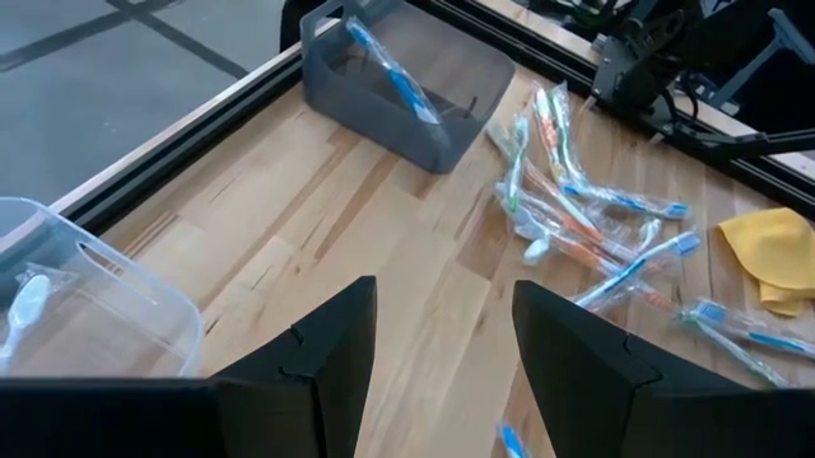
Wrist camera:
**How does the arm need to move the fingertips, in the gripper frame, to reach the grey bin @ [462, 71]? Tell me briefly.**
That's 5.1 cm right, 6.8 cm up and 42.9 cm forward.

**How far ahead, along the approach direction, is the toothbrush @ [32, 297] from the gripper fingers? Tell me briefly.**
10.8 cm.

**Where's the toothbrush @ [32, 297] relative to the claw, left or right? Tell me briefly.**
Left for the toothbrush @ [32, 297].

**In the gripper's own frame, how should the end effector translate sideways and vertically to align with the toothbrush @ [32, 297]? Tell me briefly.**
Move 22.4 cm left and 5.8 cm down.

